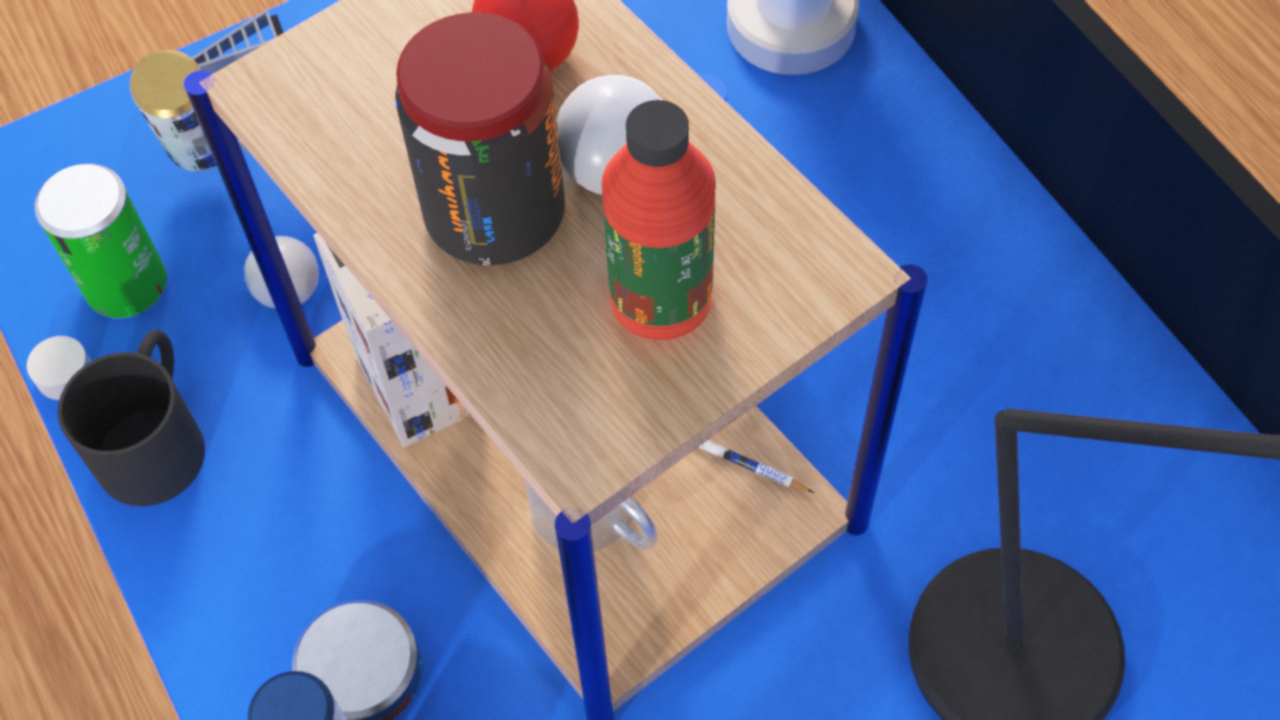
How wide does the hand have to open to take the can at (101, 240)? Roughly 0.06 m.
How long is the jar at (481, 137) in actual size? Roughly 0.14 m.
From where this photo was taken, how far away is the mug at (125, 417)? Roughly 1.25 m.
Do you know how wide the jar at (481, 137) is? Roughly 0.08 m.
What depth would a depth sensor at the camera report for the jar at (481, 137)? Roughly 0.82 m.
